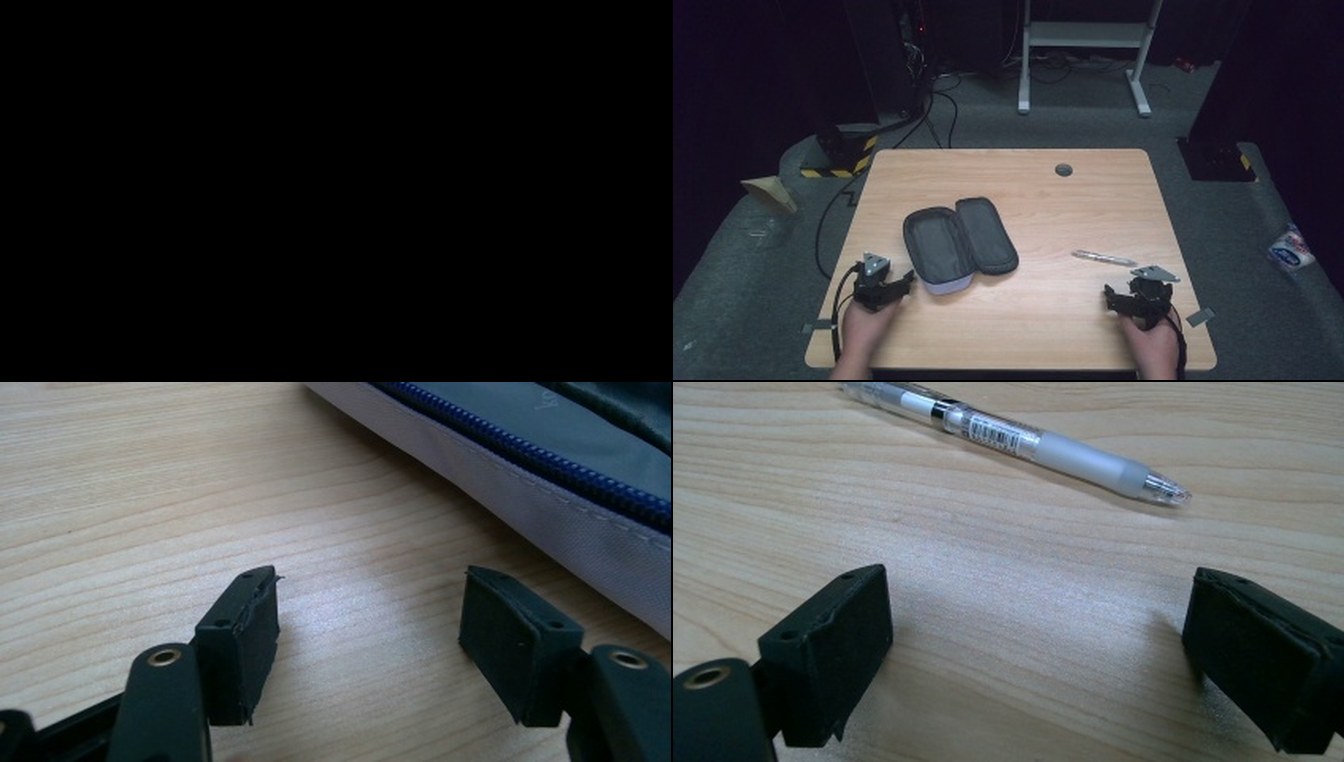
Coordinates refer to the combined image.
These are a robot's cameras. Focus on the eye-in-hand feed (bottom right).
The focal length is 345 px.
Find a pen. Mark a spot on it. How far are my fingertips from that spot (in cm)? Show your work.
Where the fingertips would meet: at (1035, 591), depth ≈ 11.2 cm
Pen: at (1014, 436), depth ≈ 12.2 cm
Ahead = object depth - fingertip depth = 12.2 - 11.2 = 1.0 cm
Right of the fingertips ≈ -0.7 cm
Down from the fingertips ≈ -5.5 cm
Total distance = √(ahead² + right² + down²) = √(1.0² + (-0.7)² + (-5.5)²) = 5.6 cm
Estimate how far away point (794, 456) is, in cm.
13.1
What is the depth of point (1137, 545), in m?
0.11
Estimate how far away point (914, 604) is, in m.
0.10
